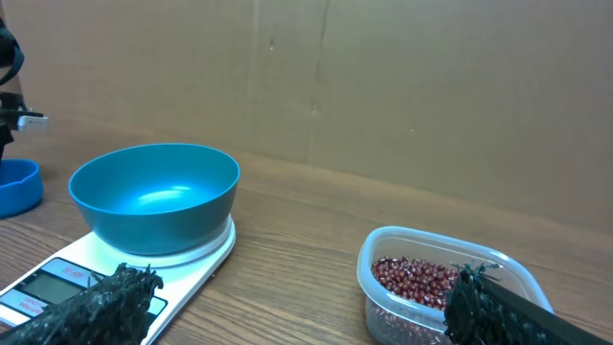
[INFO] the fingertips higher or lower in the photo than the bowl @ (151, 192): Lower.
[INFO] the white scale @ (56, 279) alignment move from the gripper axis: Left: 23.7 cm and down: 14.4 cm.
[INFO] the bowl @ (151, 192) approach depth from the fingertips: 27.4 cm.
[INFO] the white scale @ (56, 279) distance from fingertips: 31.5 cm.
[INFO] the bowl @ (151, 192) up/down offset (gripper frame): Down: 11.7 cm.
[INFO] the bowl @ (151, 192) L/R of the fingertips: Left.
